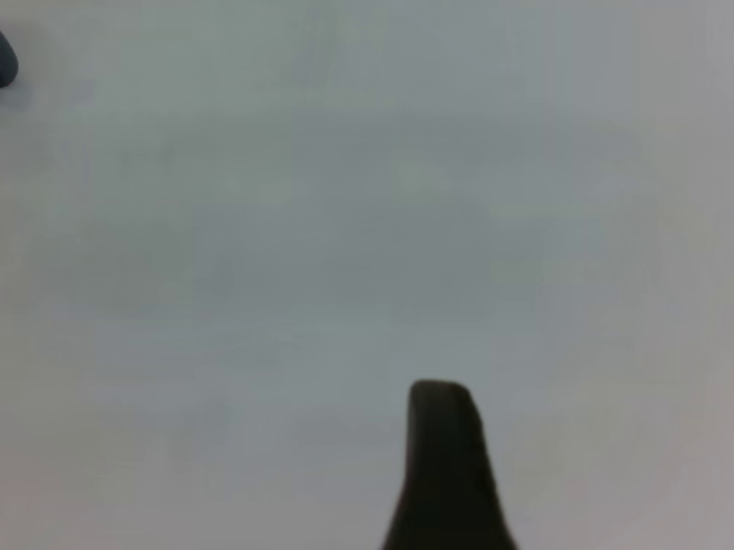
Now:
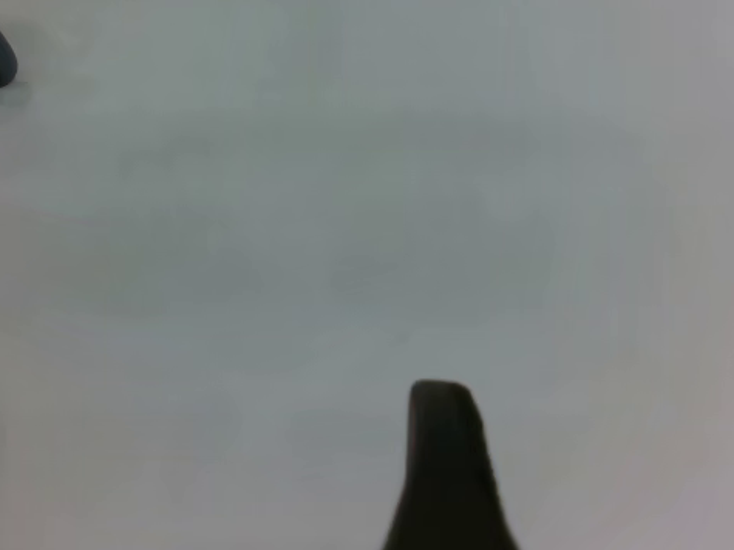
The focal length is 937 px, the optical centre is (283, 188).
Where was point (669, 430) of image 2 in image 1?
[667, 429]
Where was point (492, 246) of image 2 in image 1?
[490, 246]
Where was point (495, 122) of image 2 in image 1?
[493, 123]
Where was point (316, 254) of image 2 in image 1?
[315, 254]
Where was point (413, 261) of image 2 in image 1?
[412, 261]
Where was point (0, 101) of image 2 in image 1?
[1, 101]
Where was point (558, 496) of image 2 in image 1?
[556, 495]
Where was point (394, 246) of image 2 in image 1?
[393, 246]
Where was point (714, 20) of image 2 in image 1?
[712, 21]
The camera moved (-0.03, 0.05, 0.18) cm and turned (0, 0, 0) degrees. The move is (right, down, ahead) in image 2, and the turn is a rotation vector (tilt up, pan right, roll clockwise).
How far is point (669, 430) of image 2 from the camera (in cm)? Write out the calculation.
Same point in image 1: (667, 429)
Lens distortion: small
Without the rotation = (667, 429) rotated by (0, 0, 0) degrees = (667, 429)
Parallax in x = 667 - 669 = -2 px, too small to triangulate
Estimated depth ~ 47.1 cm
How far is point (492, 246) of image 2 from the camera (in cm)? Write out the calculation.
Same point in image 1: (490, 246)
Lens distortion: small
Without the rotation = (490, 246) rotated by (0, 0, 0) degrees = (490, 246)
Parallax in x = 490 - 492 = -2 px, too small to triangulate
Estimated depth ~ 52.0 cm
